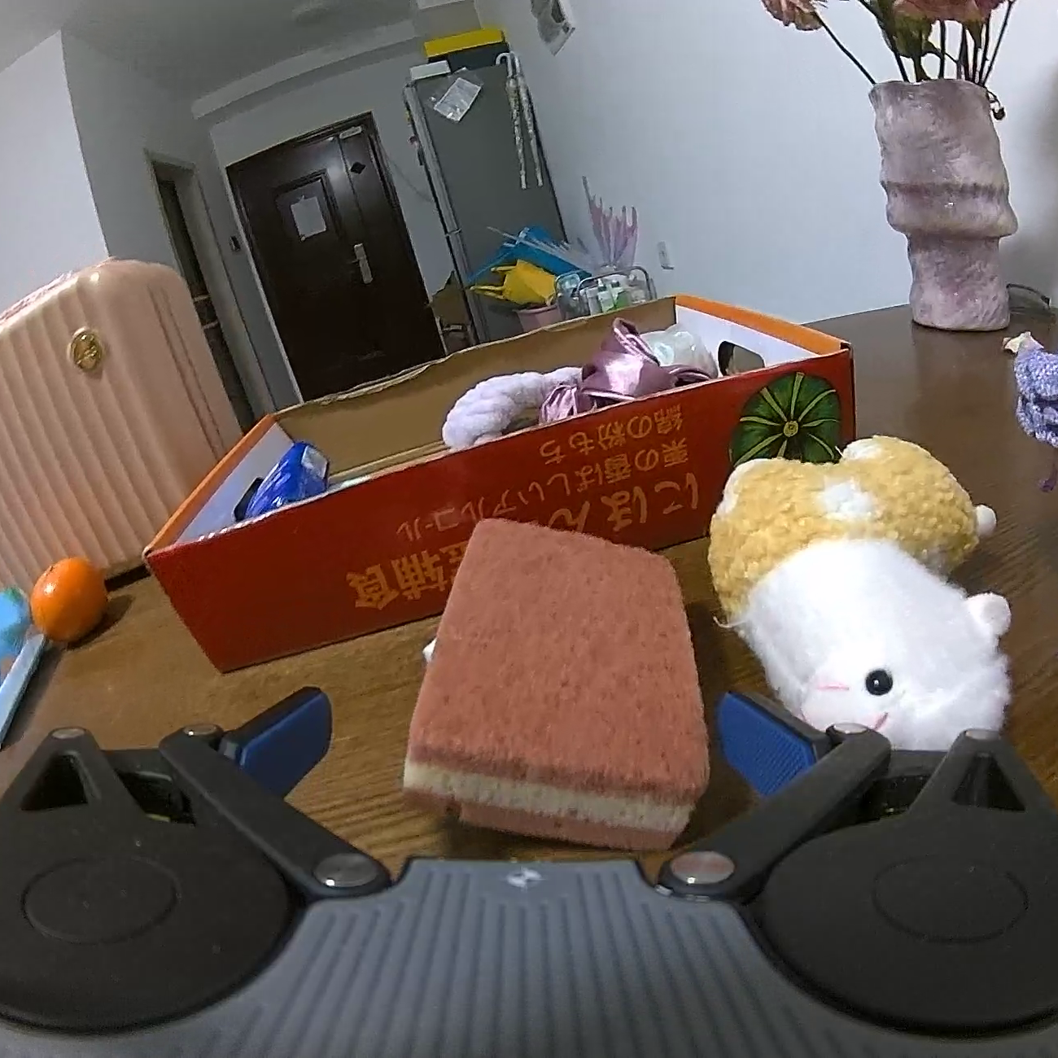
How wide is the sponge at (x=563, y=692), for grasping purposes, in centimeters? 6.9cm
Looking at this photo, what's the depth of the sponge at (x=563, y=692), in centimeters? 14.2cm
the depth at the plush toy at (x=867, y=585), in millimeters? 137mm
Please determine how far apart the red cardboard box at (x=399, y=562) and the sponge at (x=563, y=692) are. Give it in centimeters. 12.6cm
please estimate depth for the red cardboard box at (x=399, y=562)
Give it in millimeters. 248mm
